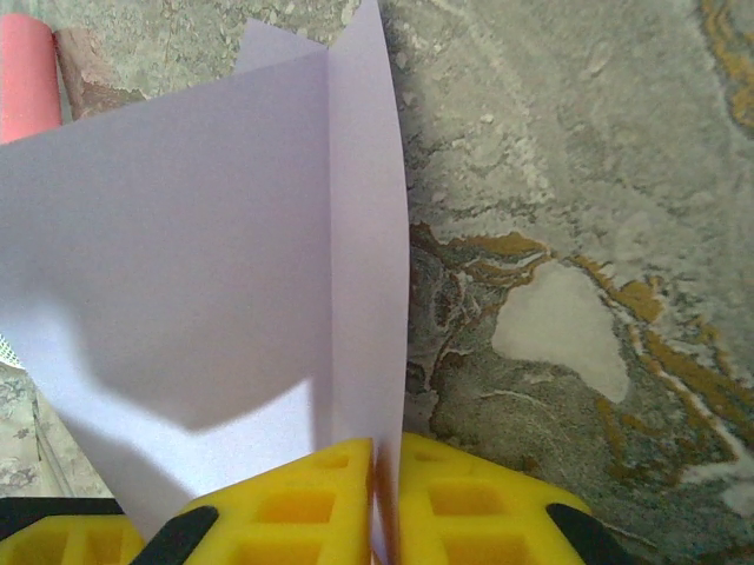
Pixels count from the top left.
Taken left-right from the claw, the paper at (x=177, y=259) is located 1.9 in to the left.
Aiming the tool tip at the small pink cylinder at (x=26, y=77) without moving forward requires 7.0 in to the left and 2.7 in up.
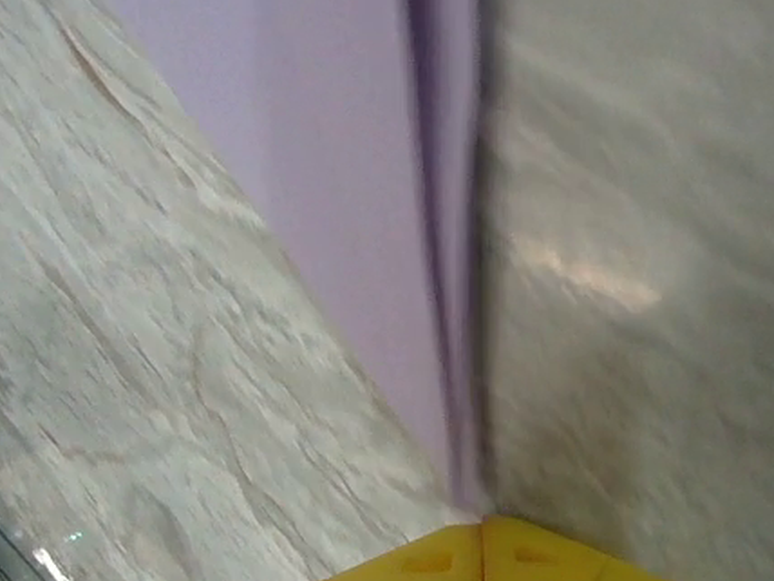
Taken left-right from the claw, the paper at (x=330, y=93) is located 0.7 in to the left.
